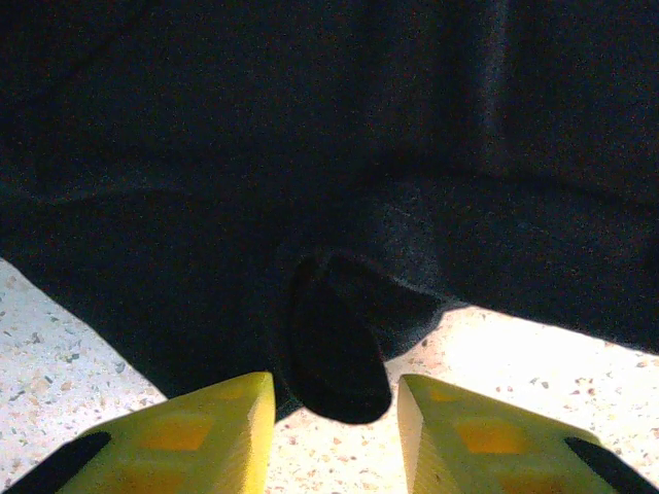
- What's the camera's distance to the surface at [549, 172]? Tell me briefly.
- About 9.9 cm.
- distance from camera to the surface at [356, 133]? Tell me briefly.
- Maybe 10.1 cm.
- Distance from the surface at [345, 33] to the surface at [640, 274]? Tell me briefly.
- Roughly 9.0 cm.
